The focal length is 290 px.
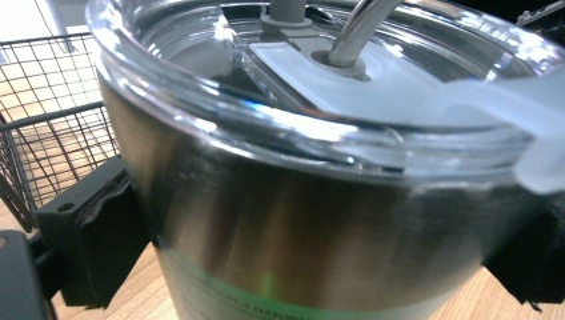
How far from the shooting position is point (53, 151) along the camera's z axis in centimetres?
25.8

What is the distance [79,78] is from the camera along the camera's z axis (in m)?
0.362

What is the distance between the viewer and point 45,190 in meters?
0.224

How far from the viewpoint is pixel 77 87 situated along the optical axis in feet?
1.147

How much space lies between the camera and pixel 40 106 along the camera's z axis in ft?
1.051

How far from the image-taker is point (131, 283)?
17.7cm

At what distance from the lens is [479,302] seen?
18.5 cm

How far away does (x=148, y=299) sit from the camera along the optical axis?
171 mm
